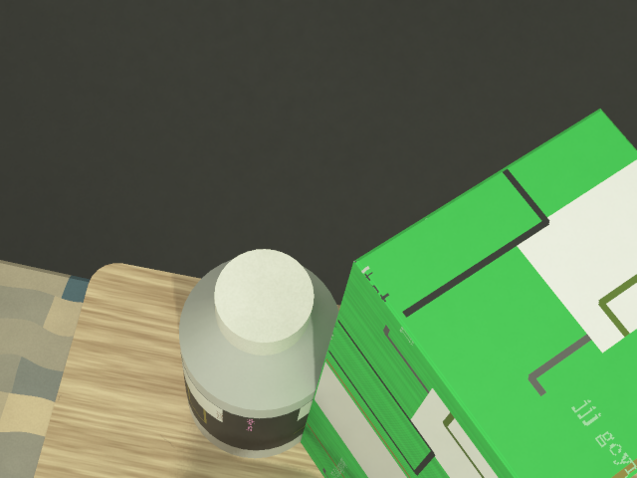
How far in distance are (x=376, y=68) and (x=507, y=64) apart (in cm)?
16.3

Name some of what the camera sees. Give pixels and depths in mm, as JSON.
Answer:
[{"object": "bottle", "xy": [255, 352], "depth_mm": 319}]

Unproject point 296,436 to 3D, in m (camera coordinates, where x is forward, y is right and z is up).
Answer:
(0.392, -0.008, -0.074)

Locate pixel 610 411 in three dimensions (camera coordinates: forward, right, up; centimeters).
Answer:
(22.5, 6.3, -3.7)

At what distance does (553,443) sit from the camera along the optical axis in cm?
22.2

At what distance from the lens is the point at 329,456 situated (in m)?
0.37

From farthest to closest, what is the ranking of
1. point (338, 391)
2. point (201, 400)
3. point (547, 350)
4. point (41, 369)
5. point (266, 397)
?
point (41, 369) > point (201, 400) > point (266, 397) > point (338, 391) > point (547, 350)

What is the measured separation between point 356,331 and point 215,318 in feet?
0.25

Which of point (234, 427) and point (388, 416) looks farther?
point (234, 427)

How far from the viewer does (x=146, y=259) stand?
114.8 centimetres

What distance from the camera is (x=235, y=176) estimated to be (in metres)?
1.20

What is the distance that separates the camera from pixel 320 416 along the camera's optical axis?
0.35m

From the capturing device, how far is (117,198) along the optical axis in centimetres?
117.4

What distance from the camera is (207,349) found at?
13.02 inches

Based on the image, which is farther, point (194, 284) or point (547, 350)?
point (194, 284)

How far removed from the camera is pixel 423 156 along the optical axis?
4.024 feet

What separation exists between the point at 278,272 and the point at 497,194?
0.09 m
